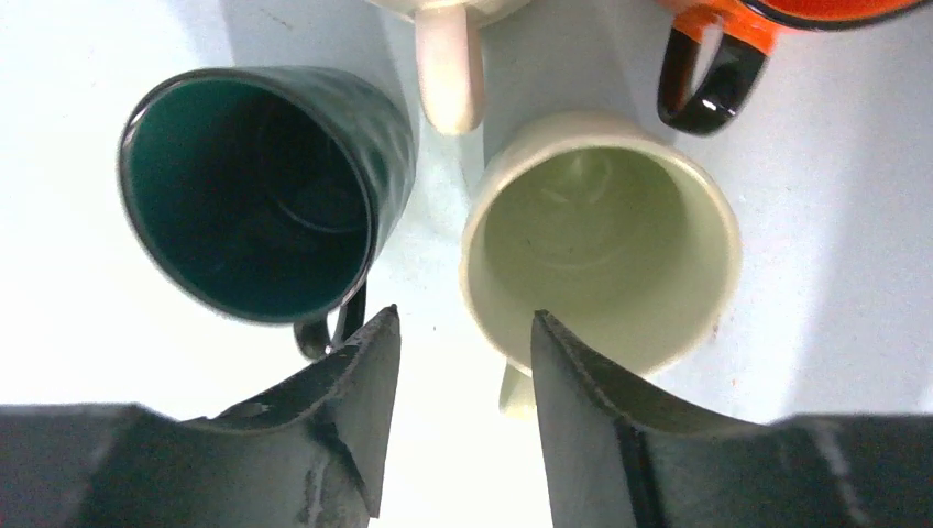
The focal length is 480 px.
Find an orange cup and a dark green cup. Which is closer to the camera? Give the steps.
Orange cup: at (759, 22), depth ≈ 12.7 cm
Dark green cup: at (258, 187), depth ≈ 22.5 cm
Depths: 12.7 < 22.5
Closer to the camera: orange cup
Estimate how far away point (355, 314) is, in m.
0.22
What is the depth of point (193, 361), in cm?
29.7
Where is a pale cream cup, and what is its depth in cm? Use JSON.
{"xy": [600, 237], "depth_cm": 23.2}
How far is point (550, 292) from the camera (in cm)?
21.6
